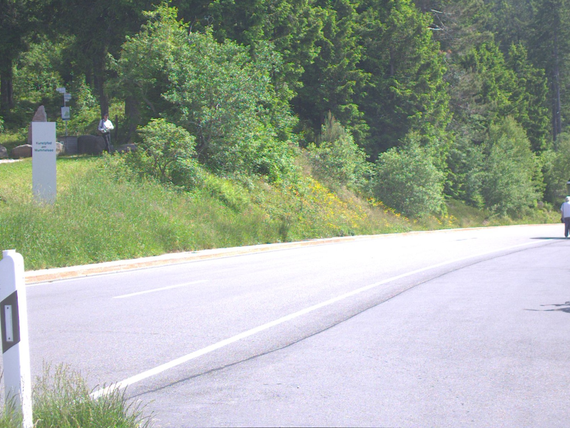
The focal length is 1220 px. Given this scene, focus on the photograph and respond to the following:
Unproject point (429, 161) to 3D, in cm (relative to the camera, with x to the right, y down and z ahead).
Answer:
(817, -294, 6904)

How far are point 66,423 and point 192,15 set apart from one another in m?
53.4

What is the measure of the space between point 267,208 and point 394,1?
3303 centimetres

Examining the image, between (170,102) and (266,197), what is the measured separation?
5525mm

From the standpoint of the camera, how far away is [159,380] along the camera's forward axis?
9.84 m

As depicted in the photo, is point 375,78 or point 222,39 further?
point 375,78

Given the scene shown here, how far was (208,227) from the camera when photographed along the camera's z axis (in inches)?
1578

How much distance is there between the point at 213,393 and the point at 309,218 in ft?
137

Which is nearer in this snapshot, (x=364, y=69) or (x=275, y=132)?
(x=275, y=132)

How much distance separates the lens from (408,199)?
234 ft

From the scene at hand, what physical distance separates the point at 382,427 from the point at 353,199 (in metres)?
53.2

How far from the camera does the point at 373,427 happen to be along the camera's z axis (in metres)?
7.74

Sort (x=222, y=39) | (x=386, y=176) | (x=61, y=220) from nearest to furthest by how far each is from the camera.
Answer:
1. (x=61, y=220)
2. (x=222, y=39)
3. (x=386, y=176)

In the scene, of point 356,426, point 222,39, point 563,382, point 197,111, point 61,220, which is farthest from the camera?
point 222,39

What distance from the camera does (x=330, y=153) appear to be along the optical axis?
62524 mm

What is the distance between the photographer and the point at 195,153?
43096mm

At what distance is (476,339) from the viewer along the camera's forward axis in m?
12.3

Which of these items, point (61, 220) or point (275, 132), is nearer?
point (61, 220)

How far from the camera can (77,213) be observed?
107ft

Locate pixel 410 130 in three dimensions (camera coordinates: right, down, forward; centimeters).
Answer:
(773, -511, 7537)

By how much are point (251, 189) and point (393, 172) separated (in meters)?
23.5

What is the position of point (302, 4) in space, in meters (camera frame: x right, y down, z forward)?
(0.97, -11.69, 68.51)

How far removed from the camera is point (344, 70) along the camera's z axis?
7365 cm
